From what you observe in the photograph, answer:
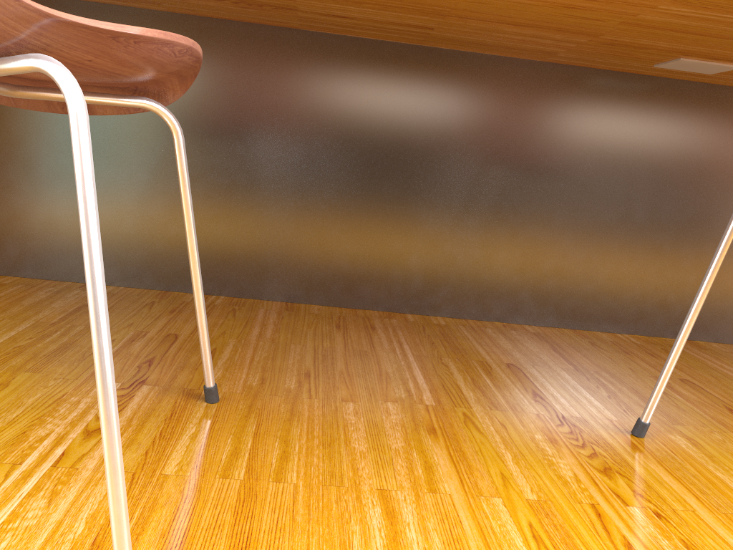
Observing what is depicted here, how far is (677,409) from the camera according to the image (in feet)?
3.18

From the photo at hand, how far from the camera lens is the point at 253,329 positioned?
44.6 inches

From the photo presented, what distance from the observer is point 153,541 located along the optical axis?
0.51 metres

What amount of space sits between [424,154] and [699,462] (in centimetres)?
78

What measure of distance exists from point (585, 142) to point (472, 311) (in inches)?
16.9

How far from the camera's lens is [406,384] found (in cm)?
94

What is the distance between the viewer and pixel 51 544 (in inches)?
19.5

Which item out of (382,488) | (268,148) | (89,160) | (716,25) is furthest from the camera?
(268,148)

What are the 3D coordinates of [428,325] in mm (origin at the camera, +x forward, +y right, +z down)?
(1305, 127, 104)

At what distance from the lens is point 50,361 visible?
87 centimetres

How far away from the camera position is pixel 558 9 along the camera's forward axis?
896 millimetres

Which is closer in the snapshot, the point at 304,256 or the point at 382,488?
the point at 382,488

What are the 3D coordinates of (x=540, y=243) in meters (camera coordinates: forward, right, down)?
(1.38, 0.38, -0.07)

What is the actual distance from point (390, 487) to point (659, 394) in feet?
1.34

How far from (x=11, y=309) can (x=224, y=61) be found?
61cm

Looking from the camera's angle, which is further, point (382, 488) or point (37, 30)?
point (382, 488)

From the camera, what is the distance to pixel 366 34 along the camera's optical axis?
4.04ft

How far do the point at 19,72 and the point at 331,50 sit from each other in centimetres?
90

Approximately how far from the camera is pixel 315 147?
1.31 m

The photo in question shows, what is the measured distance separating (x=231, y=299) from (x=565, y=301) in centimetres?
73

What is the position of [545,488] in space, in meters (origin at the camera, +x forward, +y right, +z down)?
(0.67, 0.19, 0.23)

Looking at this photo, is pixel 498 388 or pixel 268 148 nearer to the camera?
pixel 498 388

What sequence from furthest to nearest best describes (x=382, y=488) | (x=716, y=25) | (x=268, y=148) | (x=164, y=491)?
(x=268, y=148), (x=716, y=25), (x=382, y=488), (x=164, y=491)
